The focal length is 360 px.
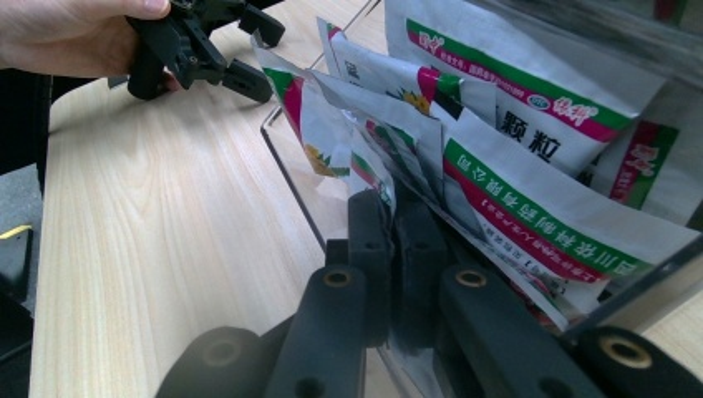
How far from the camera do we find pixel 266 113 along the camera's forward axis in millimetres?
293

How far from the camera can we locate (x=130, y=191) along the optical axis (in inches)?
10.35

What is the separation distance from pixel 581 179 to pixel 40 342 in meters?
0.267

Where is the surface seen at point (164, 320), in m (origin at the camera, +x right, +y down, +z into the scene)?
(-0.099, 0.065, 0.191)

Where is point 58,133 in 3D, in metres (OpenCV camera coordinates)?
(-0.276, -0.061, 0.338)

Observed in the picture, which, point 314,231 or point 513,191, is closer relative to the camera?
point 513,191

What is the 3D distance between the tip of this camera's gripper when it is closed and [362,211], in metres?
0.020

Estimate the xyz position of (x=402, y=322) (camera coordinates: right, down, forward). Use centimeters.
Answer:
(1.1, 2.8, 8.1)

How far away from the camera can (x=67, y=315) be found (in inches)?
8.05

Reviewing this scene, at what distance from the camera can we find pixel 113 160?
0.292 m

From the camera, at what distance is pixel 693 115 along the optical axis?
0.072 metres

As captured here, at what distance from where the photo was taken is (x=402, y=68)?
102 millimetres

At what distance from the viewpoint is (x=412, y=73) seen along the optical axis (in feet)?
0.325

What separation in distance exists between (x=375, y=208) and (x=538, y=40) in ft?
0.171

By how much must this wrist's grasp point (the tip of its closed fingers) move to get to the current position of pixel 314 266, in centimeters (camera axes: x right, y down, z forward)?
(-2.9, 3.0, 8.3)

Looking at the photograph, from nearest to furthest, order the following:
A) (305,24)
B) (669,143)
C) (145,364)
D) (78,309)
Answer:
(669,143), (145,364), (78,309), (305,24)

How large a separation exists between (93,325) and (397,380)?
0.168 metres

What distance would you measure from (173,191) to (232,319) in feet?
0.383

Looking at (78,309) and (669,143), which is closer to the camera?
(669,143)

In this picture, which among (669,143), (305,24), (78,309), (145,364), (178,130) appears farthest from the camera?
(305,24)

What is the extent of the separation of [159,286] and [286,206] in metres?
0.085

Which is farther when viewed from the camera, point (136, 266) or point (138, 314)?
point (136, 266)

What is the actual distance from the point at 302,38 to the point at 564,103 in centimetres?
33.6

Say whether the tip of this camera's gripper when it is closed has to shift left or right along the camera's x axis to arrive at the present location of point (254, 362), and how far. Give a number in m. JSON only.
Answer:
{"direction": "left", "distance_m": 0.023}

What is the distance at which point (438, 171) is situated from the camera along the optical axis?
105 millimetres

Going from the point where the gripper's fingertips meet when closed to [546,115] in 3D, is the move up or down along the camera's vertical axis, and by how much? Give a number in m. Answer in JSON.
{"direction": "up", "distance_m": 0.026}

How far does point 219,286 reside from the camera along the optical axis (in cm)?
19.8
